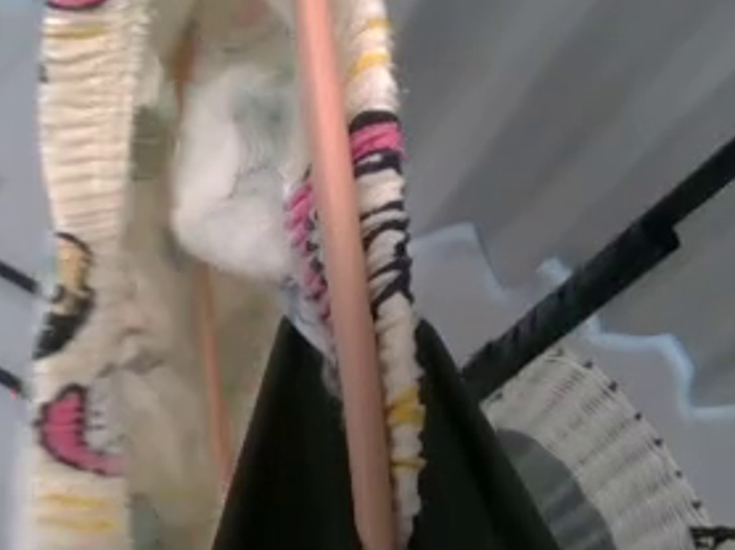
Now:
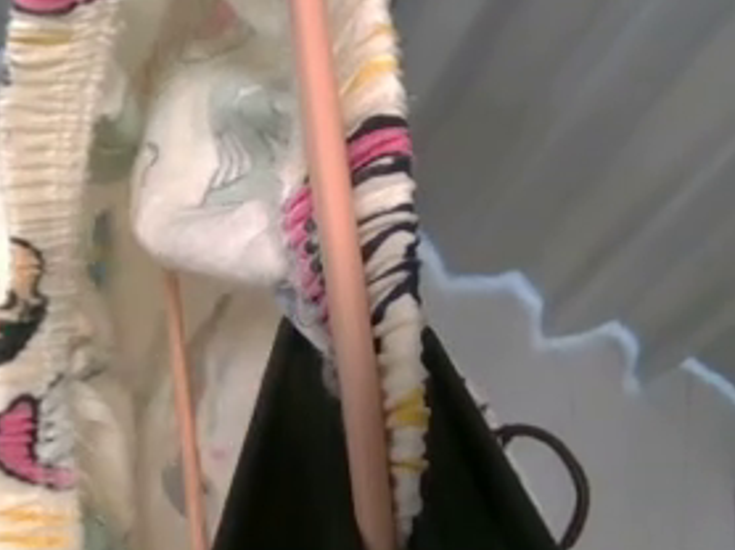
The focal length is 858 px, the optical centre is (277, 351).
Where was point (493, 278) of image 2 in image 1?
[643, 339]
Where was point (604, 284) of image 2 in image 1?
out of view
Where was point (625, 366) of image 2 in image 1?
out of view
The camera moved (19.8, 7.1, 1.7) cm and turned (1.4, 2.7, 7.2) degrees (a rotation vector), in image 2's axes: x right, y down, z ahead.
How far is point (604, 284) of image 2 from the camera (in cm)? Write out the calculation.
Match in image 1: out of view, so can't triangulate
Depth by eye: about 141.1 cm
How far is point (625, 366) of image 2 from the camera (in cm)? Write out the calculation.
Match in image 1: out of view, so can't triangulate
Depth by eye: about 155.0 cm
